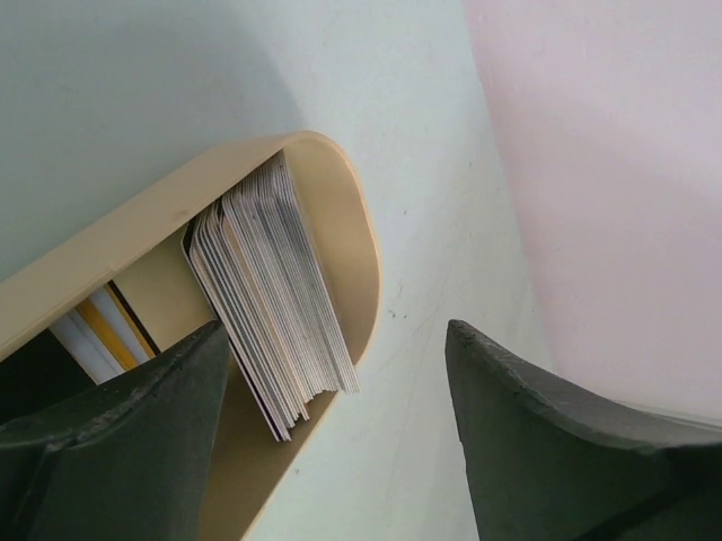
(1) Work out whether the surface at (x=564, y=292) or the surface at (x=564, y=516) is the more distant one.
Solution: The surface at (x=564, y=292)
(2) Quick one: depth of the surface at (x=619, y=51)?
Solution: 38.8 cm
(3) Guess how far the surface at (x=675, y=370) is from the lens.
Solution: 76.4 cm
